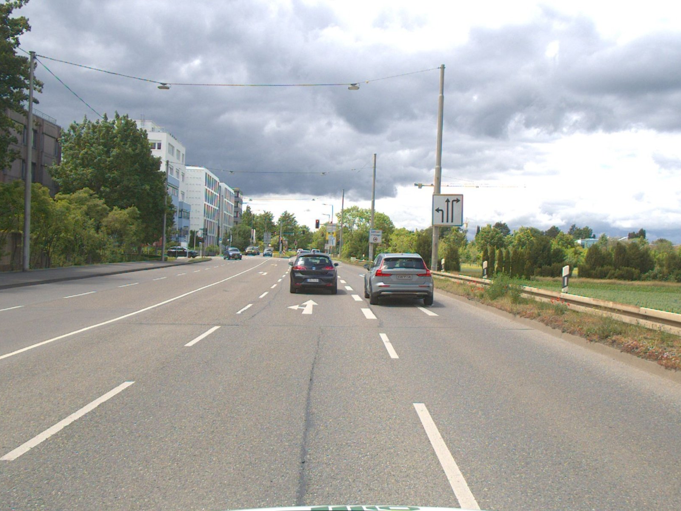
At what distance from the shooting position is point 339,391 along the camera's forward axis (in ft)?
25.3

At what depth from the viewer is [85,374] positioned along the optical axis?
8.35 m

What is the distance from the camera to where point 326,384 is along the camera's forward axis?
8.07 metres

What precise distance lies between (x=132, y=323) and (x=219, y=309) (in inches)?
158

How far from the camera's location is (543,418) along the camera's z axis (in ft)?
21.2

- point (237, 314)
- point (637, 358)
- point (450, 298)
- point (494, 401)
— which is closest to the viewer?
point (494, 401)

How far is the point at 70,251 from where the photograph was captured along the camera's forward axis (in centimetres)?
4853

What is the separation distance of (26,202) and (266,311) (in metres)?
21.5

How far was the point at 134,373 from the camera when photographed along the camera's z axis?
27.7 ft

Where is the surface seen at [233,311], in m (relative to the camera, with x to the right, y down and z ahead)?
(-2.71, 1.35, 17.32)

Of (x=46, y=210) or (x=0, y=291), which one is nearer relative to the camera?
(x=0, y=291)

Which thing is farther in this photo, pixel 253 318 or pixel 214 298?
pixel 214 298

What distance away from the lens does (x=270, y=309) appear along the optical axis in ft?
59.7

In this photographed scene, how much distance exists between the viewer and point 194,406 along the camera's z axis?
22.3 ft

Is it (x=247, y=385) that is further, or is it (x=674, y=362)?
(x=674, y=362)

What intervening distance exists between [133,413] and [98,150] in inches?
2253

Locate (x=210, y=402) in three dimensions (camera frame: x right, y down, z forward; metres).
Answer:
(-1.31, 1.41, 6.90)

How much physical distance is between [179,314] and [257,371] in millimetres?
7956

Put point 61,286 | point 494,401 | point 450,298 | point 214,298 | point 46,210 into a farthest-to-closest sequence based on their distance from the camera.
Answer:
point 46,210 → point 61,286 → point 450,298 → point 214,298 → point 494,401

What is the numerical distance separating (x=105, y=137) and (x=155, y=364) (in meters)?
56.1

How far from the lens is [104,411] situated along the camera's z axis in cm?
649

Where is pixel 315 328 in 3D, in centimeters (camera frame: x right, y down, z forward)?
(-51, 140, 1378)

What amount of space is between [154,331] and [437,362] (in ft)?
18.8
